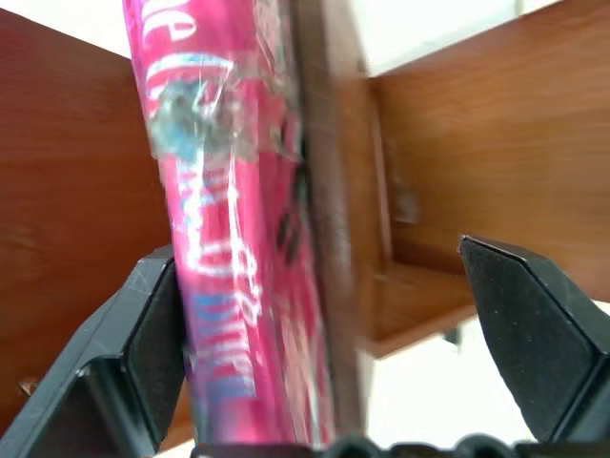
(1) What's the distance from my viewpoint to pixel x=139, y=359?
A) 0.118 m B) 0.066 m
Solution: B) 0.066 m
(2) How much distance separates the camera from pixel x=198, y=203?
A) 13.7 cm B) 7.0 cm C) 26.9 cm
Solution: B) 7.0 cm
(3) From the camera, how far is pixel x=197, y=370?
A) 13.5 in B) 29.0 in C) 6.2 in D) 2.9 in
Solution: D) 2.9 in
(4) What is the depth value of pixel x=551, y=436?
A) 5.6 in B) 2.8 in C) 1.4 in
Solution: B) 2.8 in
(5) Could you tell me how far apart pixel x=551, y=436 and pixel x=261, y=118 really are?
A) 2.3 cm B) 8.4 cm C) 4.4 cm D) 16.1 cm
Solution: B) 8.4 cm
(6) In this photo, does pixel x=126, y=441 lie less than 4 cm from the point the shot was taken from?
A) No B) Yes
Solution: A) No
